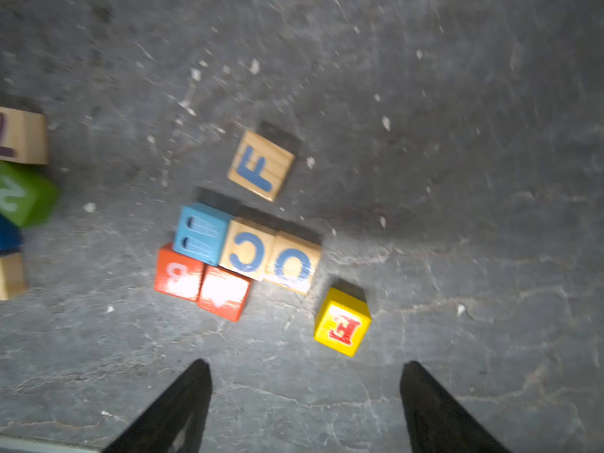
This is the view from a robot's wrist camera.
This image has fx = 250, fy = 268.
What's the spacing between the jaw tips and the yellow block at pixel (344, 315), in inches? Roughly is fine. 3 inches
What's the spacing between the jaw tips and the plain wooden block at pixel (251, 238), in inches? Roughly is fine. 3 inches
